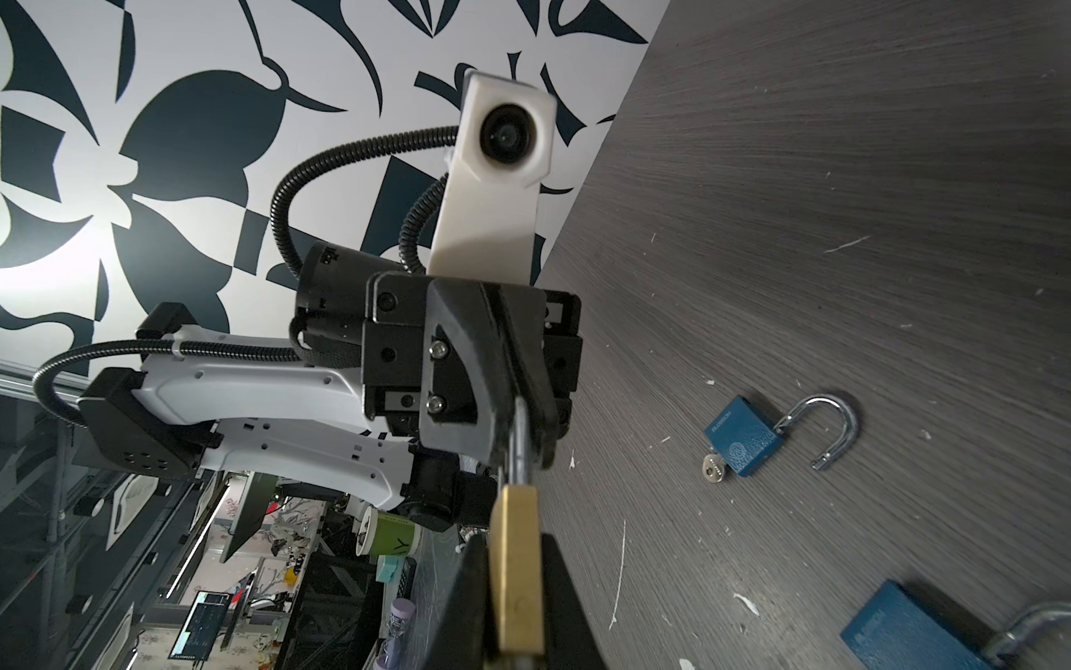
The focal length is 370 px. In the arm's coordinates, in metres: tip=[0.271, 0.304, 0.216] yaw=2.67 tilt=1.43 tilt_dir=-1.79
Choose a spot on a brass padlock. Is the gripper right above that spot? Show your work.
Brass padlock: at (516, 568)
Spot straight below the gripper: (890, 636)
Gap right in the picture ≈ 0.023 m (as if seen from straight overhead; perspective puts the point's pixel left of the landing spot)
Gap up in the picture ≈ -0.011 m (as if seen from straight overhead; perspective puts the point's pixel above the landing spot)
Picture right, in the arm's axes = (cos(yaw), sin(yaw)) = (cos(2.67), sin(2.67)) = (-0.891, 0.454)
Picture up, in the arm's axes = (-sin(yaw), cos(yaw)) = (-0.454, -0.891)
Move = gap right * picture right + gap up * picture up = 0.023 * (-0.891, 0.454) + (-0.011) * (-0.454, -0.891) = (-0.015, 0.020) m
New position = tip + move = (0.271, 0.304) + (-0.015, 0.020) = (0.256, 0.324) m
Length of the move = sqrt((-0.015)^2 + 0.020^2) = 0.025 m
Lined up (within 0.02 m)? 0.025 >= 0.02, so no
